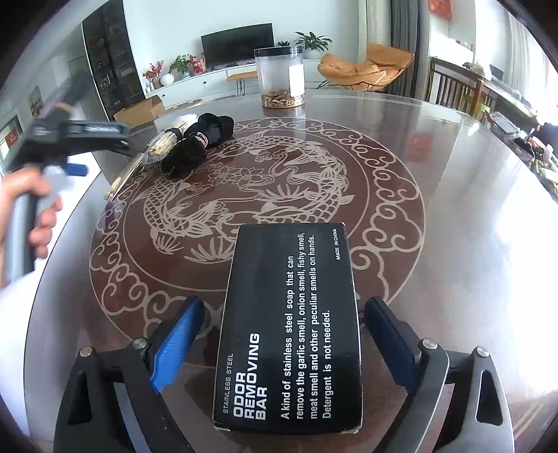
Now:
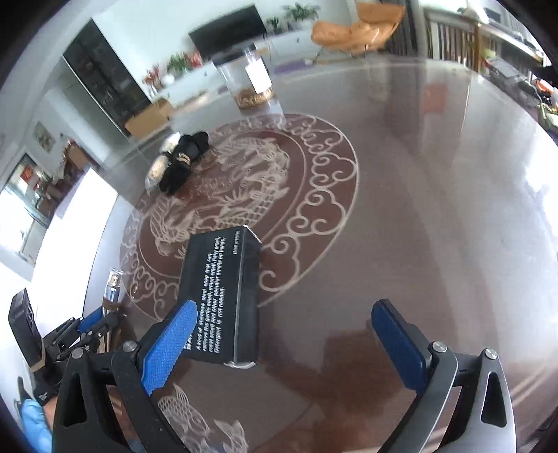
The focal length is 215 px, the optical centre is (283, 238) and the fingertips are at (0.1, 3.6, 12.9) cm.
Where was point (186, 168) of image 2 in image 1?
[203, 151]
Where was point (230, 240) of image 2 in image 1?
[325, 240]
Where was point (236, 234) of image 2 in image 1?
[334, 233]
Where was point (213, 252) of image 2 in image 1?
[298, 254]
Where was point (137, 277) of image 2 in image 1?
[115, 277]
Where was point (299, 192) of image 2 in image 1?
[367, 202]
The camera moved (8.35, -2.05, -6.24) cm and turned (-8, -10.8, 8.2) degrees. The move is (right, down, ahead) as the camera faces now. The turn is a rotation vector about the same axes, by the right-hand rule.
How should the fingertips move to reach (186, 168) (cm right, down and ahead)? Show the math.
Same point in image 1: (203, 151)
Lens distortion: too large to triangulate
Depth by eye ≈ 28.5 cm
Right of the camera ≈ -14.5 cm
Down from the camera ≈ -10.4 cm
From the fingertips = (right, down, depth) - fingertips = (-14.5, -10.4, 28.5) - (0.1, 3.6, 12.9) = (-14.6, -14.0, 15.6) cm
Would the fingertips close on that exact spot? no
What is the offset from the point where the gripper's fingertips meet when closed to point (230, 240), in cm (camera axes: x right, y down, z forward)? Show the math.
Same point in image 1: (325, 240)
Lens distortion: small
With the camera's turn undone = (325, 240) rotated by (8, 10.8, -8.2) degrees = (367, 200)
Disparity in x = 367 - 230 = 137 px
Pixels from centre = 367 - 283 = 84 px
Depth = (focal length · move right - pixels from centre · move ahead) / disparity = (215 · 8.35 - 84 · (-6.24)) / 137 = (1795.25 - (-524.16)) / 137 = 2319.41 / 137 = 16.9 cm
Right of the camera = (x - centre x) · depth / focal length = (230 - 283) · 16.9 / 215 = -4.2 cm
Down from the camera = (y - centre y) · depth / focal length = (240 - 238) · 16.9 / 215 = 0.2 cm
From the fingertips = (right, down, depth) - fingertips = (-4.2, 0.2, 16.9) - (0.1, 3.6, 12.9) = (-4.3, -3.4, 4.0) cm
Would the fingertips close on that exact spot? no
